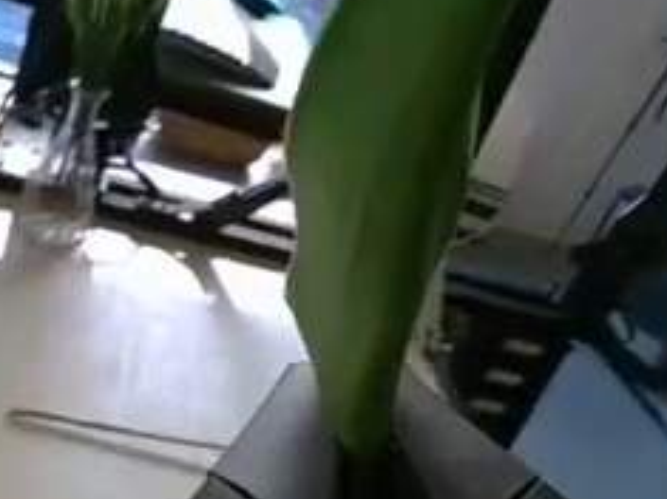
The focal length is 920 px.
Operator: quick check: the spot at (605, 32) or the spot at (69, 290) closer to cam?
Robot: spot at (69, 290)
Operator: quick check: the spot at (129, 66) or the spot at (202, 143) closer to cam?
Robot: spot at (129, 66)
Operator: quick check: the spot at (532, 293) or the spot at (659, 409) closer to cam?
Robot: spot at (532, 293)
